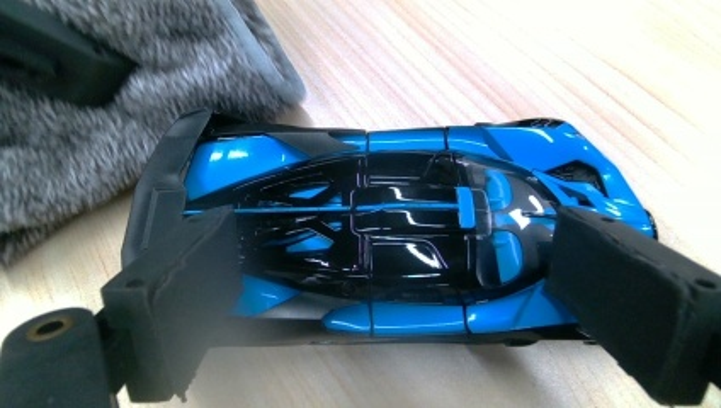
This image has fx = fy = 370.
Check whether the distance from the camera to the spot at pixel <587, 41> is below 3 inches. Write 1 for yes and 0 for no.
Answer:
0
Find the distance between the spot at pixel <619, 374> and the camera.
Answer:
roughly 4.3 inches
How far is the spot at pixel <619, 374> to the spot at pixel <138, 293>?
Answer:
roughly 5.1 inches
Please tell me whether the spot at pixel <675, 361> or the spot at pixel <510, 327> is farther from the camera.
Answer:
the spot at pixel <510, 327>
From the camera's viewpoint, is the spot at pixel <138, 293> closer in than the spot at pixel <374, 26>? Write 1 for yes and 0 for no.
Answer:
1
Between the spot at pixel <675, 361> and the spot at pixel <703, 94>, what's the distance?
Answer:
roughly 5.5 inches
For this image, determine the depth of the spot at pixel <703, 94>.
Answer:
roughly 5.8 inches
